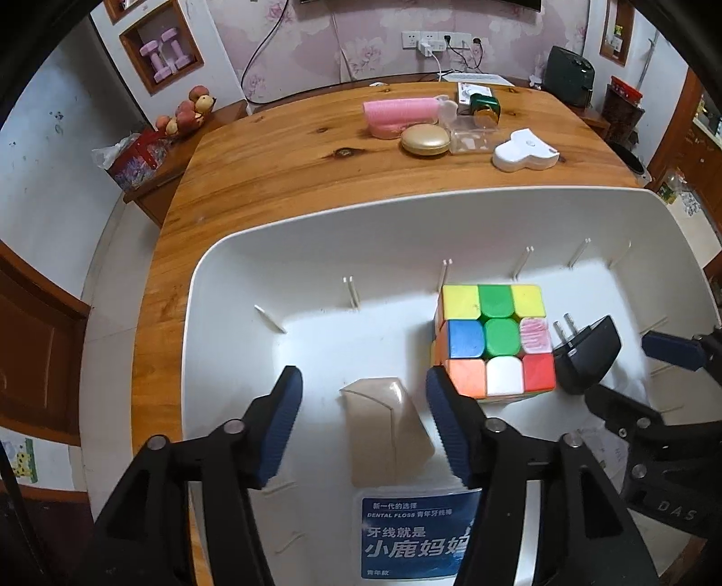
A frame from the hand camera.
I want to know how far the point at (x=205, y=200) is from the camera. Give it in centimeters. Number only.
26.7
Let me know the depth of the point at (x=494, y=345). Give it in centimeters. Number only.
11.1
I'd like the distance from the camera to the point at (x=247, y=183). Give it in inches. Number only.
10.5
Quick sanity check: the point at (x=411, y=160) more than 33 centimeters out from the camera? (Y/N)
N
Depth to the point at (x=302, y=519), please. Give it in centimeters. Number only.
13.0
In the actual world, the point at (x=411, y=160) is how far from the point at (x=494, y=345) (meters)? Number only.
0.211
